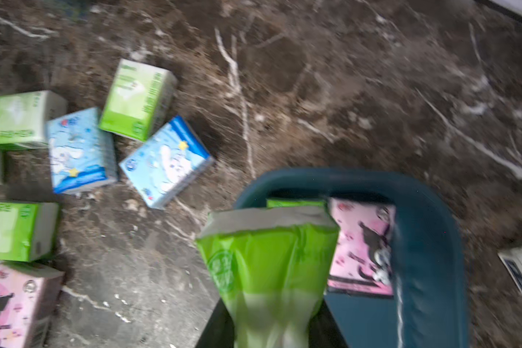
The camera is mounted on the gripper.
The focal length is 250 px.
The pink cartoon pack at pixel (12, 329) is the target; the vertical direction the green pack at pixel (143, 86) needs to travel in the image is down.
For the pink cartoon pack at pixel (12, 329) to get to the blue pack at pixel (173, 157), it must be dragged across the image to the right.
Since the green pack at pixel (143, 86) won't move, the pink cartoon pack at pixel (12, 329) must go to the right in the image to meet it.
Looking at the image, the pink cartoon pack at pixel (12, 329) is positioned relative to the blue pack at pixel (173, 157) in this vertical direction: down.
